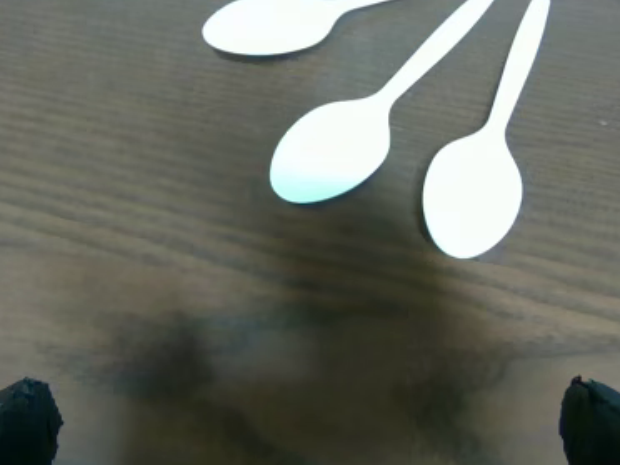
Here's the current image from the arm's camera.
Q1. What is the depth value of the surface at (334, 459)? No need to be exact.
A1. Close to 18 centimetres.

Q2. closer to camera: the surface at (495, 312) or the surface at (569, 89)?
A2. That would be the surface at (495, 312).

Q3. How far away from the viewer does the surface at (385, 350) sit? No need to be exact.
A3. Roughly 19 centimetres.

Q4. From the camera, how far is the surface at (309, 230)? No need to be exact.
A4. It's roughly 21 centimetres from the lens.

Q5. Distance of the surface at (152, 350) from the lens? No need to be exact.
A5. Its depth is about 19 centimetres.

